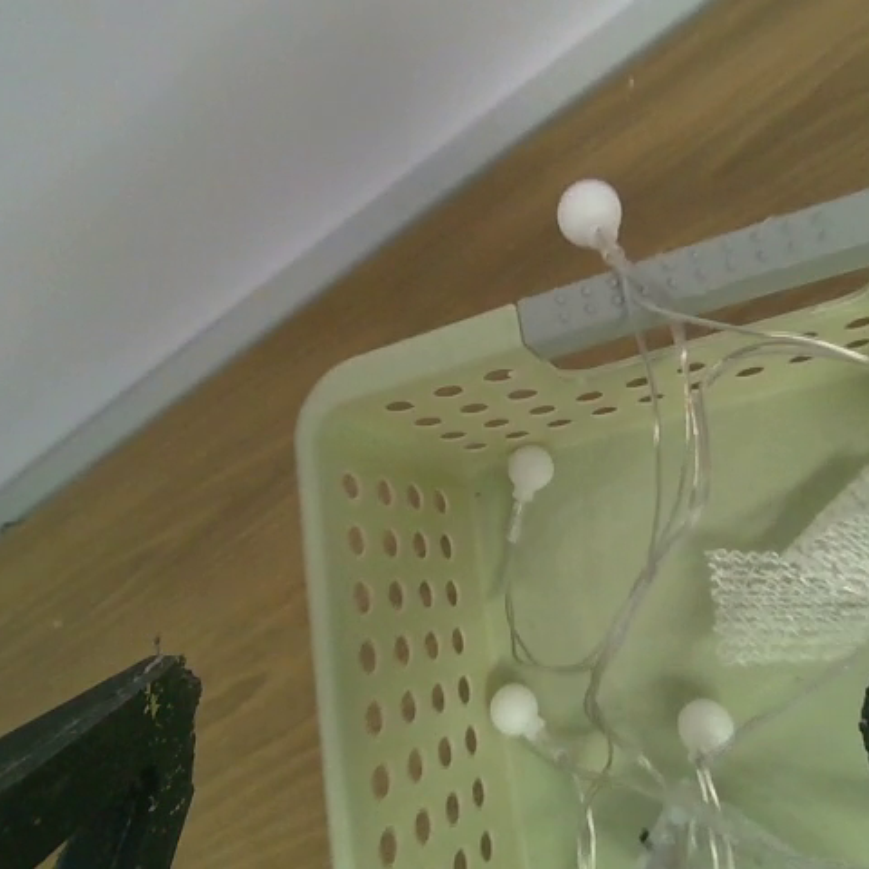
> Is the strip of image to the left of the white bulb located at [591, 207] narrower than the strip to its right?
No
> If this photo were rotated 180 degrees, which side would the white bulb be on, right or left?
Left
